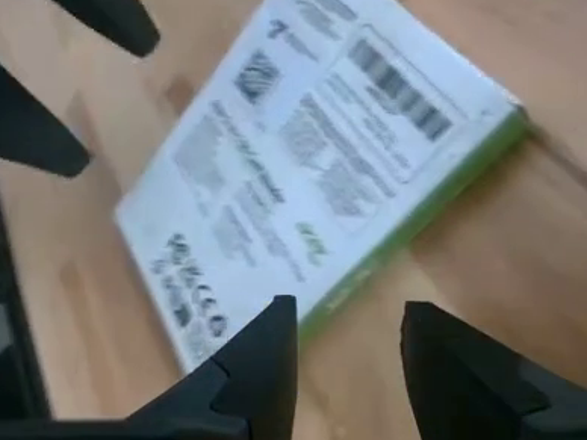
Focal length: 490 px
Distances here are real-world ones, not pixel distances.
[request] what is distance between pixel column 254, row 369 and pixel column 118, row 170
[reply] My estimate is 169 millimetres.
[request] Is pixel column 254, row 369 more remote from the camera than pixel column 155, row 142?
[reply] nope
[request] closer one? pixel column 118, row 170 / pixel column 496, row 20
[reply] Closer: pixel column 496, row 20
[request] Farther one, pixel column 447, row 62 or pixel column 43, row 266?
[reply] Looks like pixel column 43, row 266.
